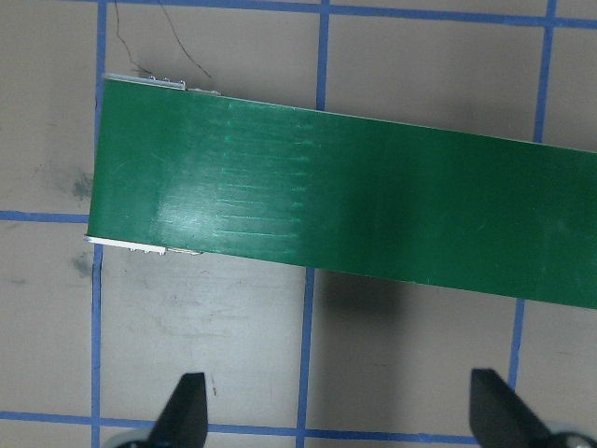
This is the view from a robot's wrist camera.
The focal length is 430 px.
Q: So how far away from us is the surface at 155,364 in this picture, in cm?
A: 49.9 centimeters
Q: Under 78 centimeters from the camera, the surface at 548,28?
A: Yep
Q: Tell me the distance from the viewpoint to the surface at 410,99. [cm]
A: 47.5 centimeters
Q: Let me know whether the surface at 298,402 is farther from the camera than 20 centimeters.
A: Yep
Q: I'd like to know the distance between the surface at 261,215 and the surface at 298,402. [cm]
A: 23.7 centimeters
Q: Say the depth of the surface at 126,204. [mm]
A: 412 millimeters
